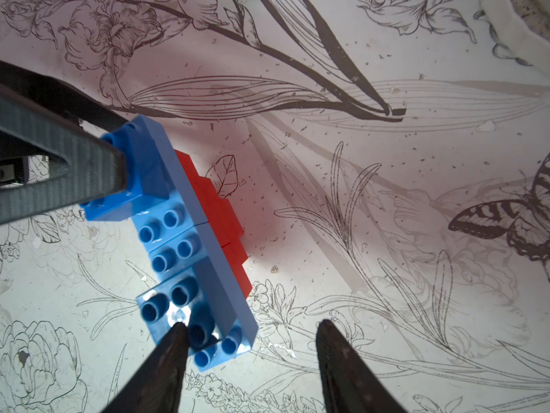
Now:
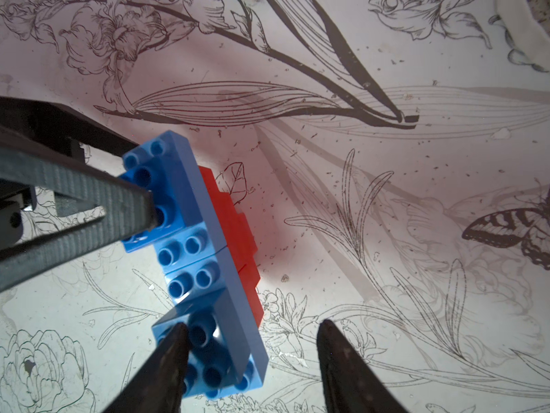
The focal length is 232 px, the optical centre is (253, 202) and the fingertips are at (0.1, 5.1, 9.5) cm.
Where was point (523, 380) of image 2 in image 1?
[509, 371]
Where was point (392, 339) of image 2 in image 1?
[380, 330]
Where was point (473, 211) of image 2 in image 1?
[459, 203]
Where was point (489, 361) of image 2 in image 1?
[475, 352]
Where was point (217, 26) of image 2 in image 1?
[210, 22]
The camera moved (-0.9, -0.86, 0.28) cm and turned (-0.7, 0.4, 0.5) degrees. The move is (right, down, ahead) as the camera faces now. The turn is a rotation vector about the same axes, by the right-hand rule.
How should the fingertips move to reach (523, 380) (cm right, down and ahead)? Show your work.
Match in image 1: (509, 371)
Lens distortion: small
Without the rotation = (509, 371) rotated by (0.7, -0.4, -0.5) degrees = (505, 363)
Shift in x = 505 − 523 = -18 px
Pixels from centre = 505 − 253 = 252 px
Depth = (focal length × move right − pixels from centre × move ahead) ÷ shift = (232 × (-0.9) − 252 × 0.28) ÷ (-18) = (-208.8 − 70.56) ÷ (-18) = -279.36 ÷ (-18) = 15.5 cm
Right of the camera ≈ 18.1 cm
Down from the camera ≈ 11.1 cm
From the fingertips = (right, down, depth) − fingertips = (18.1, 11.1, 15.5) − (0.1, 5.1, 9.5) = (18.0, 6.0, 6.0) cm
Would closing now pinch that exact spot? no
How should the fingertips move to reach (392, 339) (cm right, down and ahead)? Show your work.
Match in image 1: (380, 330)
Lens distortion: small
Without the rotation = (380, 330) rotated by (0.7, -0.4, -0.5) degrees = (378, 325)
Shift in x = 378 − 392 = -14 px
Pixels from centre = 378 − 253 = 125 px
Depth = (focal length × move right − pixels from centre × move ahead) ÷ shift = (232 × (-0.9) − 125 × 0.28) ÷ (-14) = (-208.8 − 35) ÷ (-14) = -243.8 ÷ (-14) = 17.4 cm
Right of the camera ≈ 10.5 cm
Down from the camera ≈ 9.6 cm
From the fingertips = (right, down, depth) − fingertips = (10.5, 9.6, 17.4) − (0.1, 5.1, 9.5) = (10.4, 4.5, 7.9) cm
Would closing now pinch that exact spot? no
